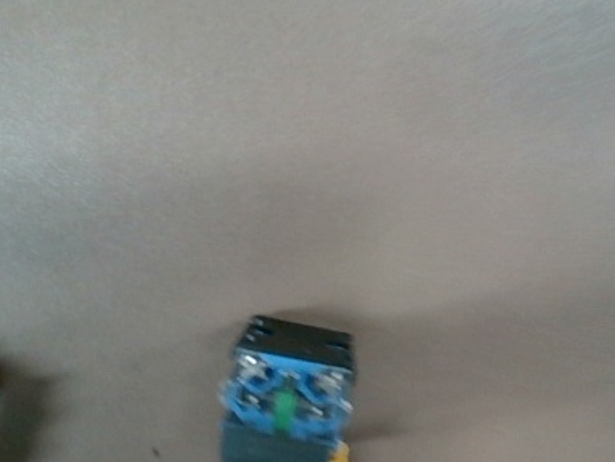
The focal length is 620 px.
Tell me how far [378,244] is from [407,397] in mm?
52

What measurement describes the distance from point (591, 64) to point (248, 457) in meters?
0.148

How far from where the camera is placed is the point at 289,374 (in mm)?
172

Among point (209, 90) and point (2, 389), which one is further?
point (2, 389)

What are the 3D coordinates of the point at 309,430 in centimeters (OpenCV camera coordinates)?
(0.0, 5.7, 17.4)

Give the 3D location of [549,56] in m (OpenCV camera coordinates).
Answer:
(0.068, -0.049, 0.172)

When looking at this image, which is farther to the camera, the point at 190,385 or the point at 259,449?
the point at 190,385

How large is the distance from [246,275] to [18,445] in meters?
0.101

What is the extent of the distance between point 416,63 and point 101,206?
101mm

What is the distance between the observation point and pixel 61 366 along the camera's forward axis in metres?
0.206

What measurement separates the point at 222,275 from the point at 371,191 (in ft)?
0.173

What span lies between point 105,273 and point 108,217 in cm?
1.8

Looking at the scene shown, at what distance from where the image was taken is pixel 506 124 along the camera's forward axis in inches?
6.98

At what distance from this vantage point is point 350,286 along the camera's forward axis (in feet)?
0.630

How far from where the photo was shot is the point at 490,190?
0.182 meters

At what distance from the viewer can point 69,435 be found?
0.211 m

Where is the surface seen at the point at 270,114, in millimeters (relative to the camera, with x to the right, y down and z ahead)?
(-10, -33, 183)

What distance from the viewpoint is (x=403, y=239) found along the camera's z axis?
18.7 centimetres

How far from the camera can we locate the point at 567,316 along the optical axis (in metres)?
0.188

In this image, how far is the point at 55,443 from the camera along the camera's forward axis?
0.212 m
